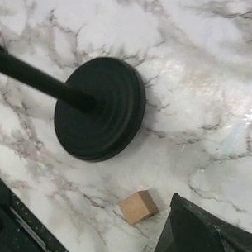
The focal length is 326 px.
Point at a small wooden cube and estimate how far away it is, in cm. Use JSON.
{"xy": [139, 206], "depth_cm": 30.8}
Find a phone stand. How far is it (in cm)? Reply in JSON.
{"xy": [99, 110], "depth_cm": 33.8}
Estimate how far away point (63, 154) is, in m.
0.39
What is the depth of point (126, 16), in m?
0.35
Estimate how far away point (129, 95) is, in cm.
32.1
